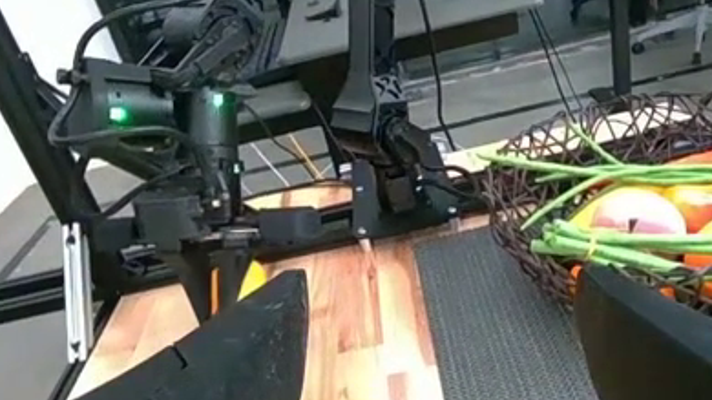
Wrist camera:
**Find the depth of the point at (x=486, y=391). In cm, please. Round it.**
Roughly 47 cm.

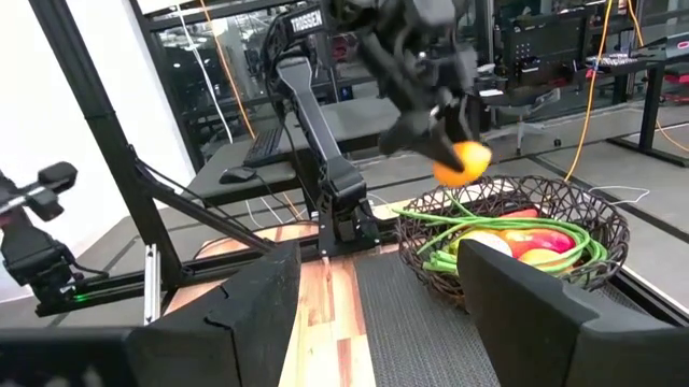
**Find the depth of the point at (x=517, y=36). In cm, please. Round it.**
Roughly 205 cm.

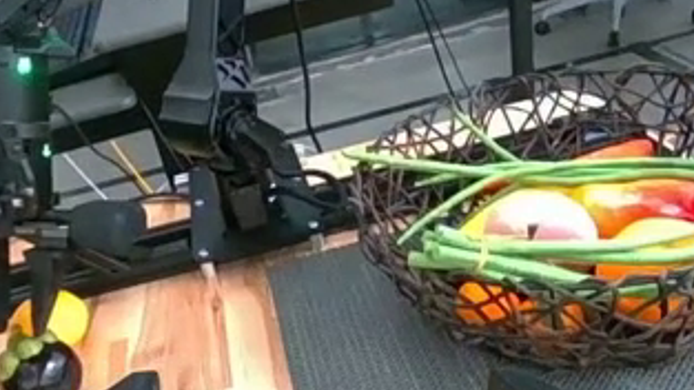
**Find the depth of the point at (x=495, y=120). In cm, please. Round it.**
Roughly 73 cm.

